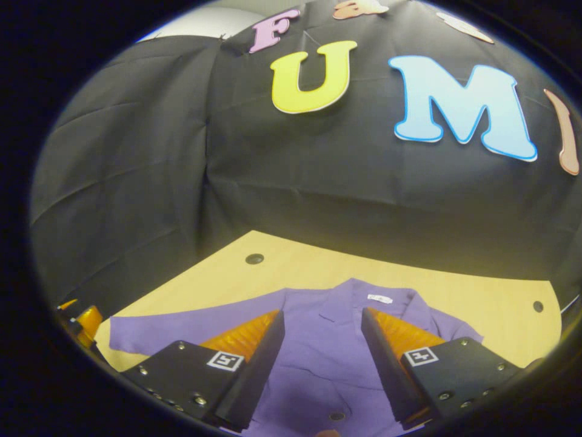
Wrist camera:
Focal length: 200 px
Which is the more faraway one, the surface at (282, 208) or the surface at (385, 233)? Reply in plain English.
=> That would be the surface at (282, 208).
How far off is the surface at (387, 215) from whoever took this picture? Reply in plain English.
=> It's 43.0 cm away.
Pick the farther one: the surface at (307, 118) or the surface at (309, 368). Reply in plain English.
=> The surface at (307, 118) is more distant.
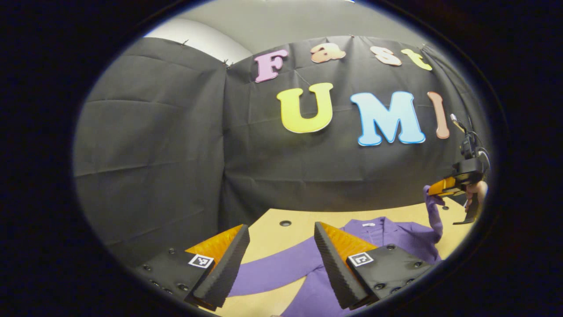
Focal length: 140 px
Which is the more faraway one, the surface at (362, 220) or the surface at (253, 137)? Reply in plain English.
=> That would be the surface at (253, 137).
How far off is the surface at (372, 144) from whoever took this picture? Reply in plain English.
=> It's 58.6 cm away.
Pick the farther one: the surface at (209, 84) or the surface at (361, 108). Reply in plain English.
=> The surface at (209, 84) is more distant.
